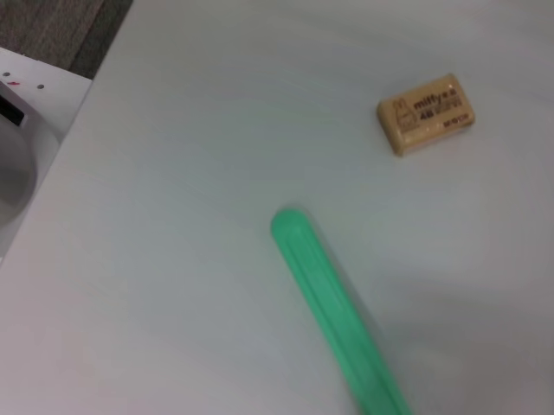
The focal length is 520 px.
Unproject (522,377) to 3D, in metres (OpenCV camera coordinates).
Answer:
(0.087, 0.061, 0.192)

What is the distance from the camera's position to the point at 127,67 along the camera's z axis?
0.734ft

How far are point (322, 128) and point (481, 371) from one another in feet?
0.362

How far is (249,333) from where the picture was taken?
0.198m

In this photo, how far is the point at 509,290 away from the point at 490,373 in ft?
0.103

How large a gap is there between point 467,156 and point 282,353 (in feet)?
0.347

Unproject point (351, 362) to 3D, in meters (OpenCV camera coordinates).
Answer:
(0.024, 0.055, 0.189)

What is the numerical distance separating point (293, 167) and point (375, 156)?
0.034m

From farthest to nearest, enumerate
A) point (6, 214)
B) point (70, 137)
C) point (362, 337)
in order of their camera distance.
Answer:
1. point (6, 214)
2. point (70, 137)
3. point (362, 337)

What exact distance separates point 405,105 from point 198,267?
0.102m

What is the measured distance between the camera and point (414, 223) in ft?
0.674

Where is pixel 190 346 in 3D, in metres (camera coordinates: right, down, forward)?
(-0.035, 0.052, 0.198)

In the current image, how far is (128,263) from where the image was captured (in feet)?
0.673

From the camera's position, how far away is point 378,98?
0.217 metres

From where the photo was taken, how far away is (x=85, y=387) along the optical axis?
7.70 inches

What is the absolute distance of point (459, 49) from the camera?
8.71 inches

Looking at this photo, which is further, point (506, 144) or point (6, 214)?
point (6, 214)

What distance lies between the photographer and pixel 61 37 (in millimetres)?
1015

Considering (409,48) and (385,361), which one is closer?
(385,361)

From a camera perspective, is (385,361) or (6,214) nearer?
(385,361)

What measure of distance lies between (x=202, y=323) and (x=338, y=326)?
0.052m

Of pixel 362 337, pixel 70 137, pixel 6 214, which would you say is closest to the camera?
pixel 362 337

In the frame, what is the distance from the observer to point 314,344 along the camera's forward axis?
196 millimetres
